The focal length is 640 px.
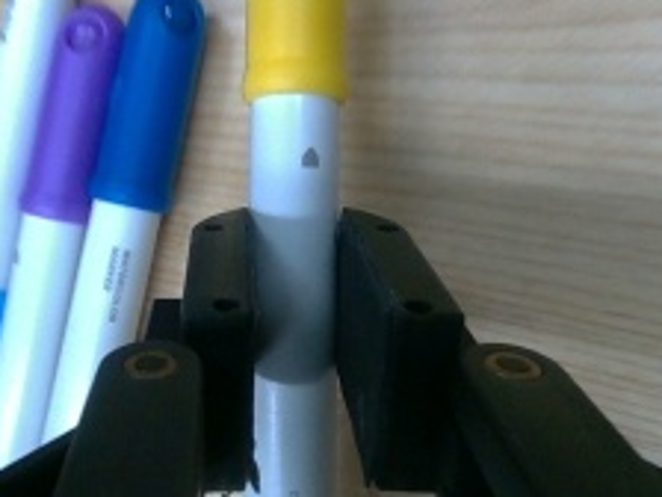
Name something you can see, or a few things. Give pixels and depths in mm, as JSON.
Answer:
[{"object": "yellow-capped white marker", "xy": [294, 4], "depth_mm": 89}]

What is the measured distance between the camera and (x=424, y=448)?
0.08 m

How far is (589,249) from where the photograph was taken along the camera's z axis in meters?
0.12

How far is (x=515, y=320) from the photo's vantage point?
122mm

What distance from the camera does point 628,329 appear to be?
11.8cm

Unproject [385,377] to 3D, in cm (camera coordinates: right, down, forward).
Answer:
(0.6, 1.5, 7.6)

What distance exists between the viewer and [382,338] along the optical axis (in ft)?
0.25

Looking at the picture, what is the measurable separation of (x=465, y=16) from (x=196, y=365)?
3.50 inches

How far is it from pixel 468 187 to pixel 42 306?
0.09m

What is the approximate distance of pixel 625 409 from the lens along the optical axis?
0.386 feet

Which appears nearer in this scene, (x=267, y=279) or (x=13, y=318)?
(x=267, y=279)

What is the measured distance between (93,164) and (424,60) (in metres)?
0.07

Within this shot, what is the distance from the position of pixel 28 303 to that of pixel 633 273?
11.6 centimetres

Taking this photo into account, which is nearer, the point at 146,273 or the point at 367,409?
the point at 367,409

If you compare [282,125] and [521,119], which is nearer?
[282,125]

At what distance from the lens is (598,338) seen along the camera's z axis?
119mm

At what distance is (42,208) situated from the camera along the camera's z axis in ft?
0.42

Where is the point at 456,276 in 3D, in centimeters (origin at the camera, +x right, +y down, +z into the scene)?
(2.3, 0.5, 12.4)
